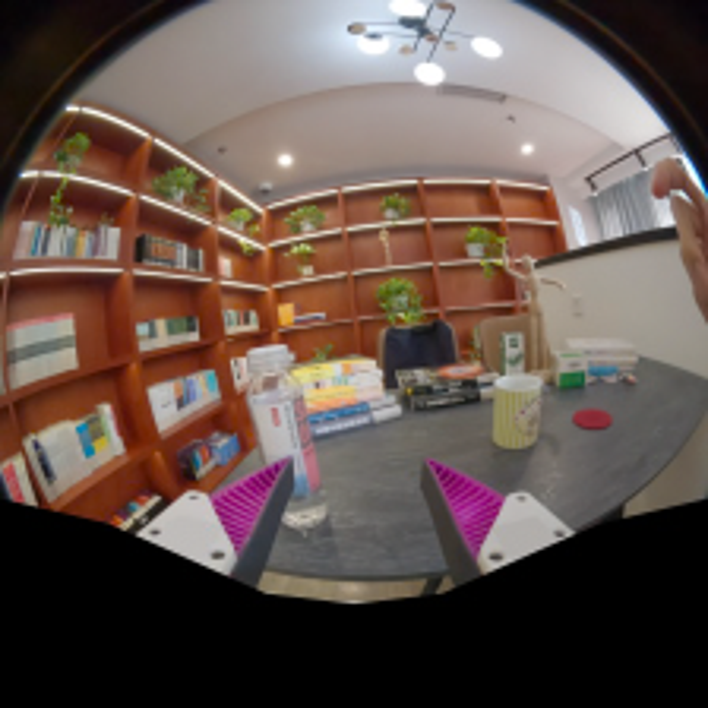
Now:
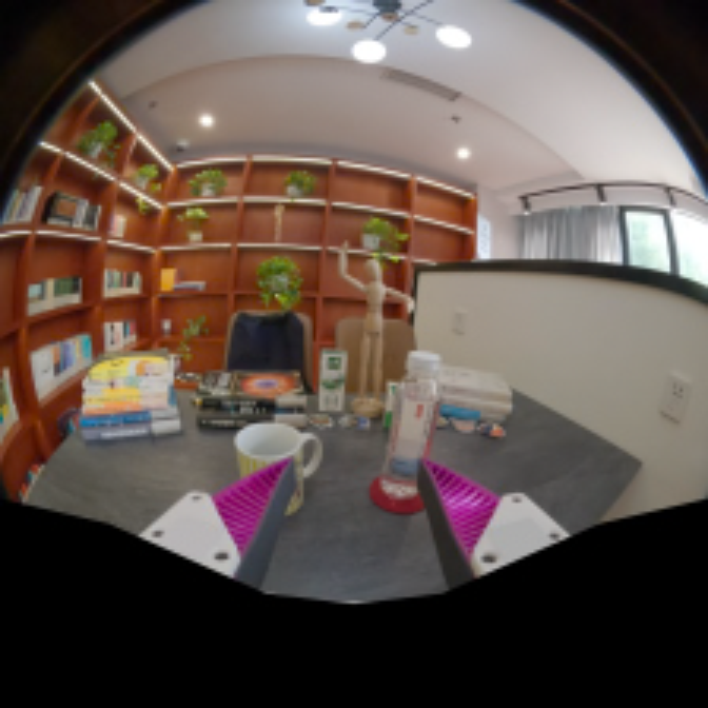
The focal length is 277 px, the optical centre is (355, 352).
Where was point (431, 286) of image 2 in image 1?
[546, 279]
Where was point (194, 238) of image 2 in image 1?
[305, 272]
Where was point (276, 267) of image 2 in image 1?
[394, 288]
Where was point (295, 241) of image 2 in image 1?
[406, 261]
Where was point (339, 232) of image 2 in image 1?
[444, 246]
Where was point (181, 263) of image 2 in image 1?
[297, 298]
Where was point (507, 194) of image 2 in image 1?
[574, 179]
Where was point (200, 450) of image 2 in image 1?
[430, 424]
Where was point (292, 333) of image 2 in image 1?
[443, 339]
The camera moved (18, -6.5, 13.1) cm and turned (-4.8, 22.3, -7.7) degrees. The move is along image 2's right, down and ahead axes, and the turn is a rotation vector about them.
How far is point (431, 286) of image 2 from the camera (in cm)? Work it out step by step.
In image 1: (546, 279)
Lens distortion: too large to triangulate
Depth by eye ~ 137.1 cm
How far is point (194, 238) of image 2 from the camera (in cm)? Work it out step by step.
In image 1: (305, 272)
Lens distortion: too large to triangulate
Depth by eye ~ 207.8 cm
